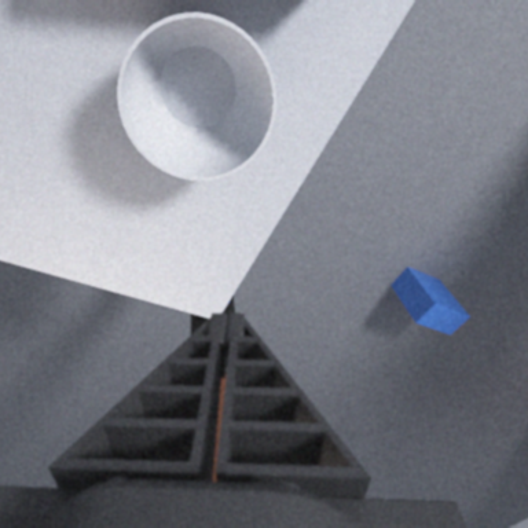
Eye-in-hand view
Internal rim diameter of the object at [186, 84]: 0.123 m
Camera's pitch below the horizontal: 52°
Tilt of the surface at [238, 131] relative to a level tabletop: 61°
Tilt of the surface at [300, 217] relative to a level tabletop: 0°
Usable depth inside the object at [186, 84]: 0.065 m
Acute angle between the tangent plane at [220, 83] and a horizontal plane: 0°
